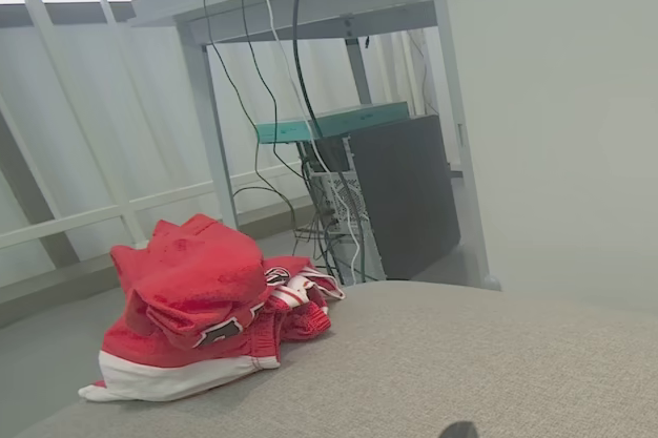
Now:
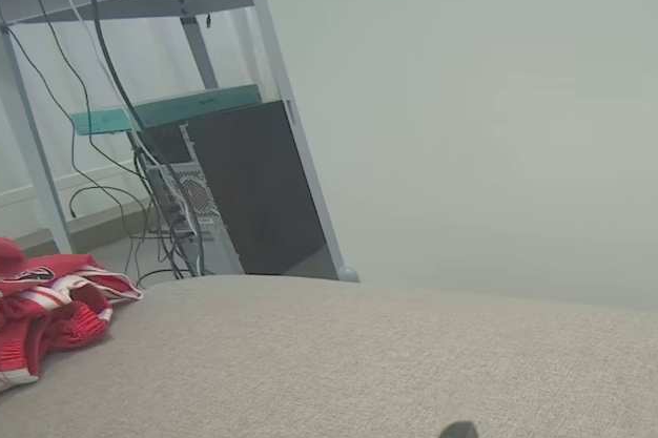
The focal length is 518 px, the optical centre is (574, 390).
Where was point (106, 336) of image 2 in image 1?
[329, 331]
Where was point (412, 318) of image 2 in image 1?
[595, 336]
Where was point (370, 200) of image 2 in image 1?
[522, 216]
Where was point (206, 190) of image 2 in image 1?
[359, 197]
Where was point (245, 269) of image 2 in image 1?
[386, 271]
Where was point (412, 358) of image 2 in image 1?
[608, 375]
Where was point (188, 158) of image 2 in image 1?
[347, 167]
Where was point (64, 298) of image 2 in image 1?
[303, 298]
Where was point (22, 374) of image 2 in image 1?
[271, 360]
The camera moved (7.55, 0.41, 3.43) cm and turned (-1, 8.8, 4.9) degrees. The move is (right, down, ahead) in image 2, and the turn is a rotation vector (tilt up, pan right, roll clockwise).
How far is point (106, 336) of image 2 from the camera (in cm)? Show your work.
Match in image 1: (329, 331)
Lens distortion: too large to triangulate
Estimated depth: about 42.8 cm
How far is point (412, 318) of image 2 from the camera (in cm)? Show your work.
Match in image 1: (595, 336)
Lens distortion: small
With the camera's turn undone = (595, 336) rotated by (1, -8.8, -4.9) degrees = (510, 328)
Disparity in x = 510 - 412 = 98 px
Pixels from centre = 510 - 574 = -64 px
Depth = (focal length * move right - pixels from centre * move ahead) / disparity = (518 * 7.55 - (-64) * 3.43) / 98 = (3910.9 - (-219.52)) / 98 = 4130.42 / 98 = 42.1 cm
